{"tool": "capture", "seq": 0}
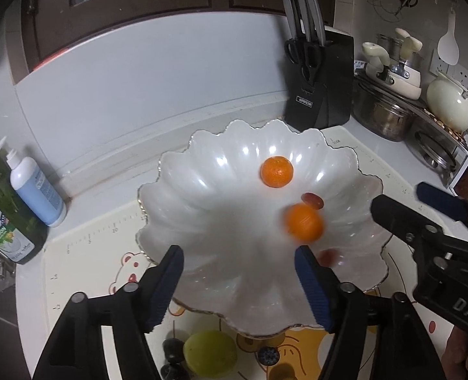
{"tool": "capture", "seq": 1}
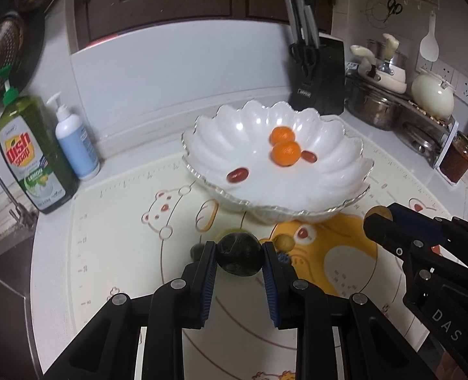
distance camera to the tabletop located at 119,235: 24.1 cm
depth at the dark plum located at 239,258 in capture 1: 10.5 cm
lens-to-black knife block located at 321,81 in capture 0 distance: 31.2 cm
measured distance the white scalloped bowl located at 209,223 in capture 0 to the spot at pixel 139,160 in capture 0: 19.8 cm
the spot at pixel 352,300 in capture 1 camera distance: 6.1 cm
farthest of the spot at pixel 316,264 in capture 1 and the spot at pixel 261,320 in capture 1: the spot at pixel 316,264 in capture 1
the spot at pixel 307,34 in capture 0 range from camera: 25.1 cm
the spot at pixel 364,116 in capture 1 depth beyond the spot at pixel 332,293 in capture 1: 31.3 cm
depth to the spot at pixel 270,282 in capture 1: 8.4 cm
